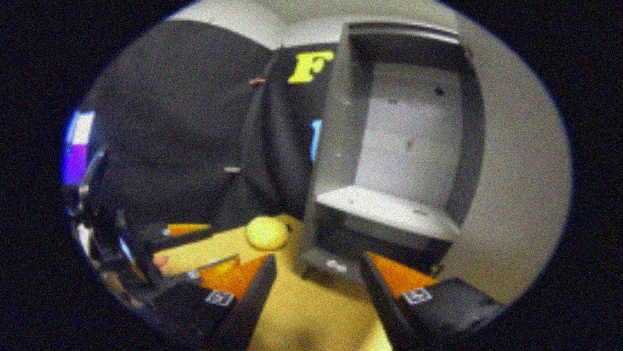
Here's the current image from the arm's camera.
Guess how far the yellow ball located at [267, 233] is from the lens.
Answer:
0.588 m
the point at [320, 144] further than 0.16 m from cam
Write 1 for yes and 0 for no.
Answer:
1
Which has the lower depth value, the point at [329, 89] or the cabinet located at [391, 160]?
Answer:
The point at [329, 89]
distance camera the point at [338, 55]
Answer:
0.342 m
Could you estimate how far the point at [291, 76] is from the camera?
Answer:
0.939 m
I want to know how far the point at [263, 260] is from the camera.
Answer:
0.128 m
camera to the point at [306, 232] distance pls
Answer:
0.416 m
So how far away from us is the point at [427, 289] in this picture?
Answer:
0.059 m
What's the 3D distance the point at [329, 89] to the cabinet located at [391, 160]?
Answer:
0.334 m
